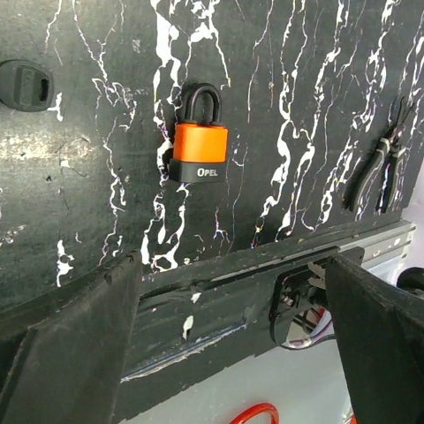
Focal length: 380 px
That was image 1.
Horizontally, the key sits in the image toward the left.
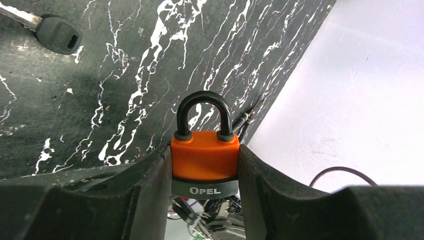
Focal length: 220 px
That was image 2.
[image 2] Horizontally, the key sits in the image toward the left.
